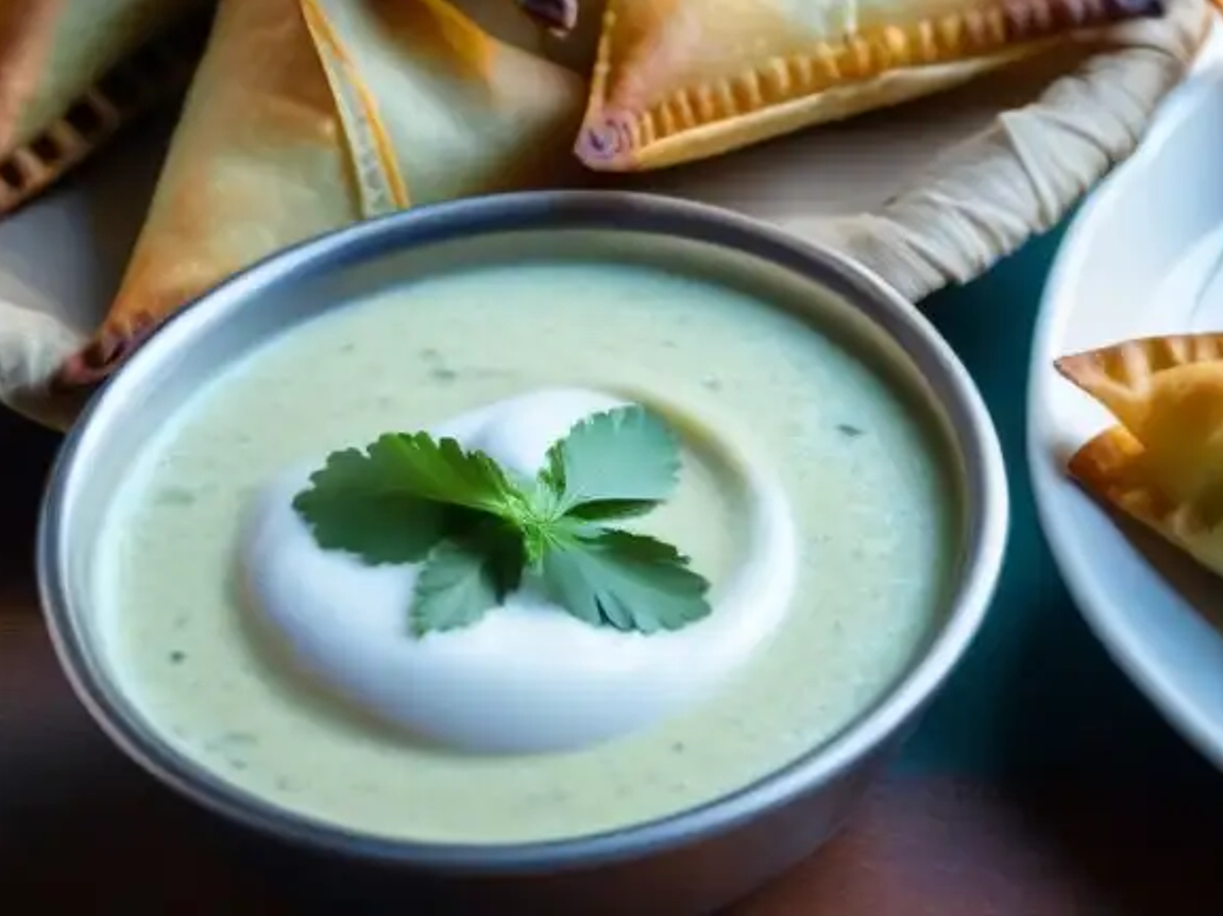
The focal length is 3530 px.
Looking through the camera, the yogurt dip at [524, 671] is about 38.0 cm away.
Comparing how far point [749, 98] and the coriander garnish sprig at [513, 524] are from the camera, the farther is point [749, 98].
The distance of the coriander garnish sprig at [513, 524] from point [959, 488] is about 5.3 cm.
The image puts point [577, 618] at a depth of 38.4 cm.
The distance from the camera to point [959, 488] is 40.9 cm.
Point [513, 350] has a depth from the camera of 42.3 cm.
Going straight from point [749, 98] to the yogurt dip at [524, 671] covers 11.8 cm.
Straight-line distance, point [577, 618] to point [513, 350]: 4.8 cm.
